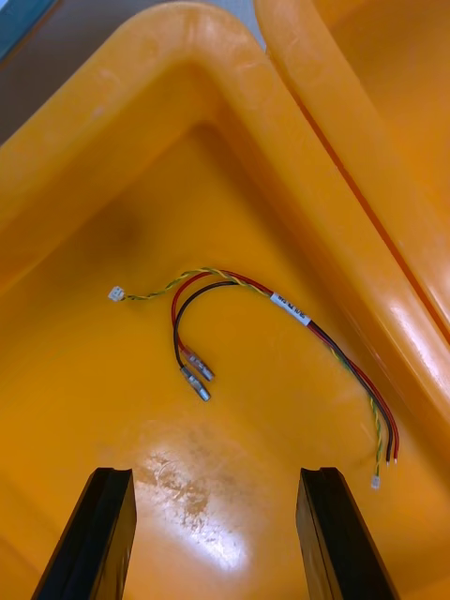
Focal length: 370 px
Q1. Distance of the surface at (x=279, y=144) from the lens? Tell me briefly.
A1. The depth of the surface at (x=279, y=144) is 10.7 cm.

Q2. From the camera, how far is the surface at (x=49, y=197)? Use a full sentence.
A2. The surface at (x=49, y=197) lies at roughly 12.7 cm from the camera.

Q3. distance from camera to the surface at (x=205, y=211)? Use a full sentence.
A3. Relative to the camera, the surface at (x=205, y=211) sits at a depth of 17.7 cm.

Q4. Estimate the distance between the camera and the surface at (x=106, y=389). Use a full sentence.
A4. The camera is separated from the surface at (x=106, y=389) by 20.7 cm.

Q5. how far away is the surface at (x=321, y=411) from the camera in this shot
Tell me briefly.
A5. The surface at (x=321, y=411) is at a depth of 20.3 cm.

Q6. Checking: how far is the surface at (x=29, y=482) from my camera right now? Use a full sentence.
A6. The estimated depth of the surface at (x=29, y=482) from the camera is 22.9 cm.

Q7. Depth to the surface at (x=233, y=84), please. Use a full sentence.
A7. Along the camera's viewing axis, the surface at (x=233, y=84) is 10.3 cm out.

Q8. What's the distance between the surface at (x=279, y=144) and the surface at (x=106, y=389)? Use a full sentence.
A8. The direct distance between the surface at (x=279, y=144) and the surface at (x=106, y=389) works out to 16.0 cm.

